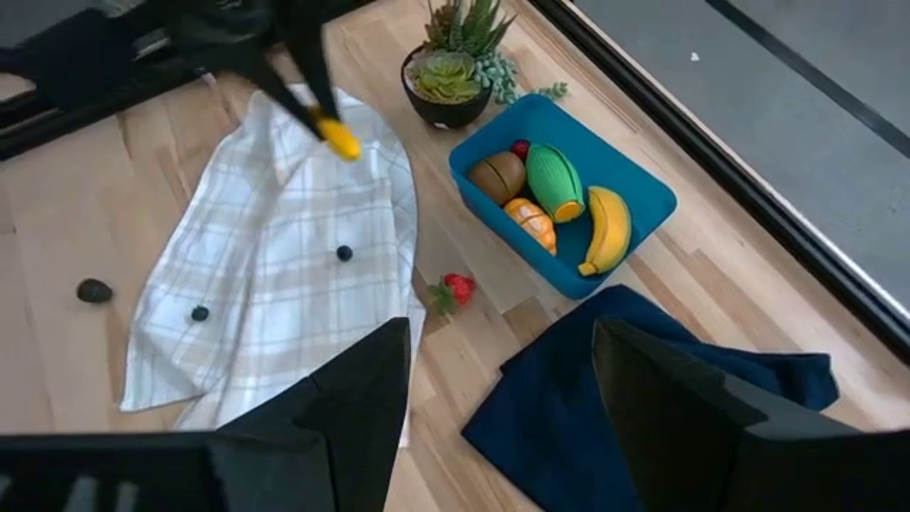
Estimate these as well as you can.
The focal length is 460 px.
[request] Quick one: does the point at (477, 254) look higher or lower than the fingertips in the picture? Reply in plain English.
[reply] The point at (477, 254) is higher in the picture.
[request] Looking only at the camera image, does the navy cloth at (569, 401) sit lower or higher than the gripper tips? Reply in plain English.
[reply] In the camera image, the navy cloth at (569, 401) appears lower than the gripper tips.
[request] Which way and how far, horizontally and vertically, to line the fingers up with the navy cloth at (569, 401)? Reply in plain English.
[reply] Lining up the fingers on the navy cloth at (569, 401) means moving them 3.1 inches to the right and 7.8 inches down.
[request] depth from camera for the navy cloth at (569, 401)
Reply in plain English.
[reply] The z-distance from the camera to the navy cloth at (569, 401) is 15.5 inches.
